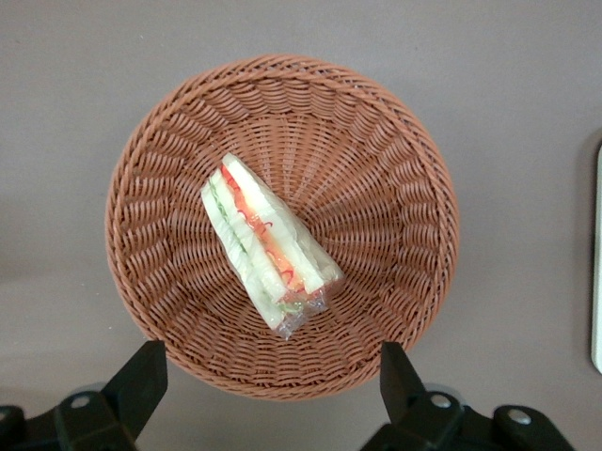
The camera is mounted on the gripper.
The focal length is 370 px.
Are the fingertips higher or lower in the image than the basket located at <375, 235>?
lower
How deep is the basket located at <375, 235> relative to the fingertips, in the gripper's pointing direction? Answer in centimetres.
18.1
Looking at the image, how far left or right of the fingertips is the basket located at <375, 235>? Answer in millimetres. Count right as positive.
80
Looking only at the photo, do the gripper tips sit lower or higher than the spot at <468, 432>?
higher
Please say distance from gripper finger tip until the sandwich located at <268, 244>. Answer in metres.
0.099
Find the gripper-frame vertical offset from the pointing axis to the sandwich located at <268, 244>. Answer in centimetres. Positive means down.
-2.7
